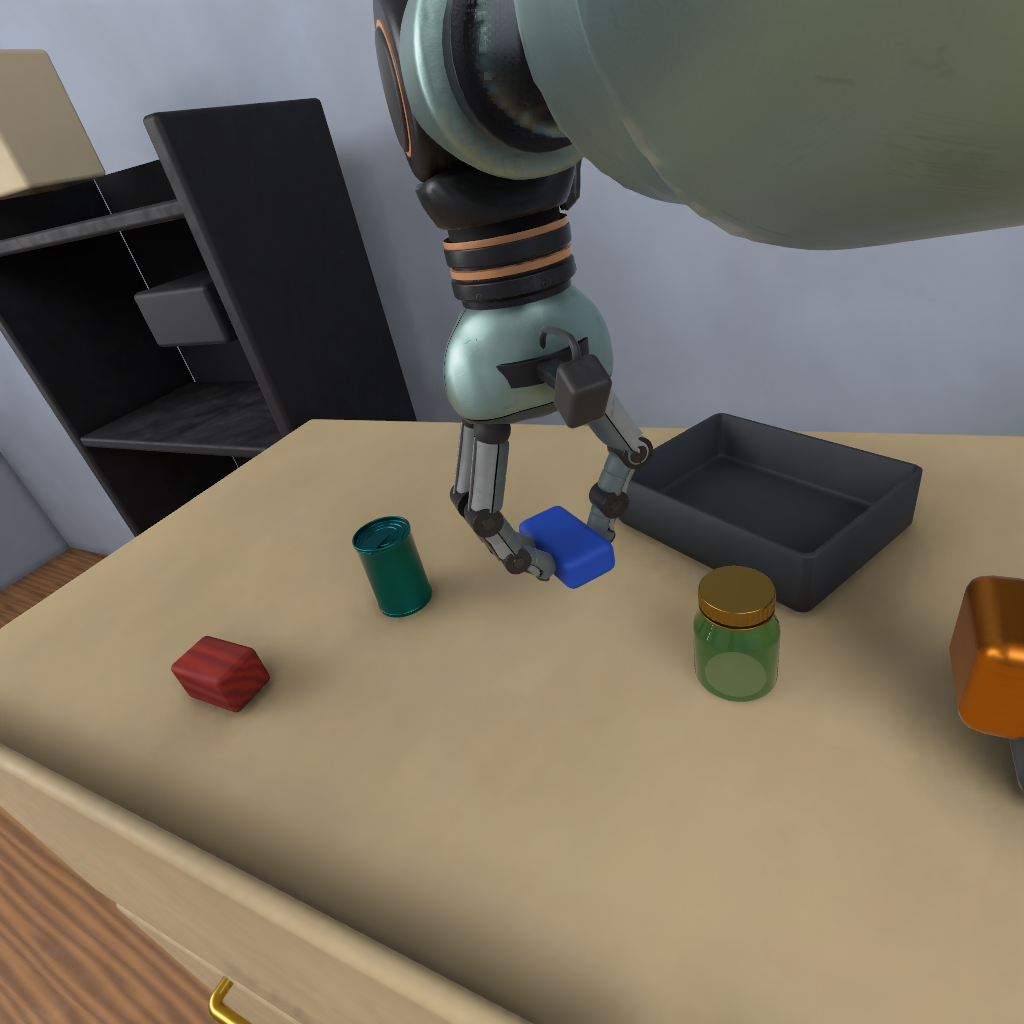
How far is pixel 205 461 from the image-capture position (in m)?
1.465

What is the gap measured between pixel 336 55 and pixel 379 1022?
1209 mm

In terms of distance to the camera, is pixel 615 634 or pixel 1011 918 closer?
pixel 1011 918

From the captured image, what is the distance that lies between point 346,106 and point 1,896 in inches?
68.37

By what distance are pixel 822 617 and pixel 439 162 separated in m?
0.351

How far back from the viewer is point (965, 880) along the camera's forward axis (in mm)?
258

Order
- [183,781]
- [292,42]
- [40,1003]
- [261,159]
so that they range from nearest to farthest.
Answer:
[183,781], [261,159], [292,42], [40,1003]

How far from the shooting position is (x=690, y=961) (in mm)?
253

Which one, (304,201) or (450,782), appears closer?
(450,782)

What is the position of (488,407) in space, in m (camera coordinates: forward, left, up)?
(0.288, 0.011, 0.050)

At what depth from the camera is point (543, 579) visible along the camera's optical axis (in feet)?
1.169

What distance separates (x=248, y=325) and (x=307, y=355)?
11.0 centimetres

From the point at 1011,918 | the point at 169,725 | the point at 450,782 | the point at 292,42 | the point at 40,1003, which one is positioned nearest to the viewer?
the point at 1011,918

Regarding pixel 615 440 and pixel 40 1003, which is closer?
pixel 615 440

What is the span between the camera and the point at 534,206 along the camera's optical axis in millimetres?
250

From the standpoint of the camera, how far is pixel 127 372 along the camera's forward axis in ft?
4.213

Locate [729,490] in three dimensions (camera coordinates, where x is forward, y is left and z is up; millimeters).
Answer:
(528, -192, 19)

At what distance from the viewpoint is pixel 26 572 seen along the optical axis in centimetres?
248.6

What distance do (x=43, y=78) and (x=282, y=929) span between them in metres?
1.277

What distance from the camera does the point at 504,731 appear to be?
1.206 ft

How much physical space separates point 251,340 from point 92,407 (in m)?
0.634

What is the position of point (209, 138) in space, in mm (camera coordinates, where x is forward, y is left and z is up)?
(753, 382, 471)

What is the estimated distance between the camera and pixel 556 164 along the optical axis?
0.203m
